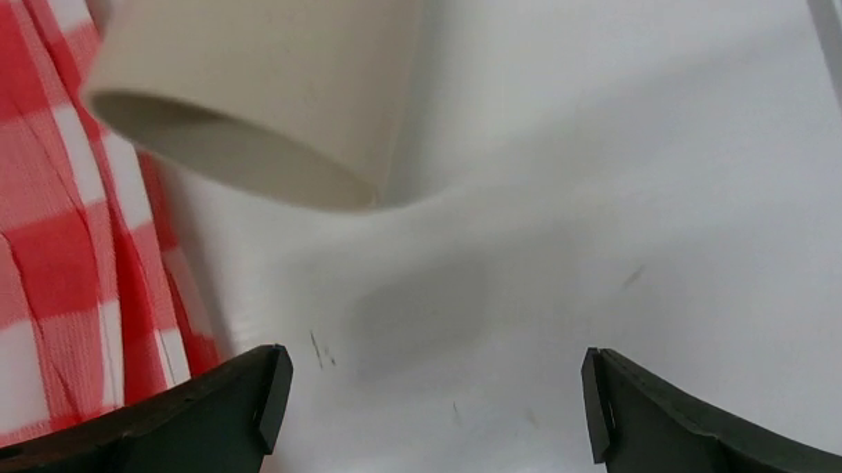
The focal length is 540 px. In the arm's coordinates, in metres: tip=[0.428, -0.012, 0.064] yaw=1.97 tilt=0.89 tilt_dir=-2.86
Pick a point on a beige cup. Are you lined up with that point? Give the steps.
Beige cup: pixel (277, 75)
Spot straight below the gripper: (420, 347)
Offset right in the picture ~ -0.037 m
Offset up in the picture ~ 0.067 m
Picture right, in the arm's axes = (cos(yaw), sin(yaw)) = (cos(1.97), sin(1.97)) = (-0.389, 0.921)
Picture up, in the arm's axes = (-sin(yaw), cos(yaw)) = (-0.921, -0.389)
Move = offset right * picture right + offset up * picture up = -0.037 * (-0.389, 0.921) + 0.067 * (-0.921, -0.389) = (-0.047, -0.060) m
Target = tip + move = (0.428, -0.012) + (-0.047, -0.060) = (0.381, -0.072) m
Length of the move = sqrt((-0.047)**2 + (-0.060)**2) = 0.076 m
Lined up (within 0.02 m)? 0.076 >= 0.02, so no
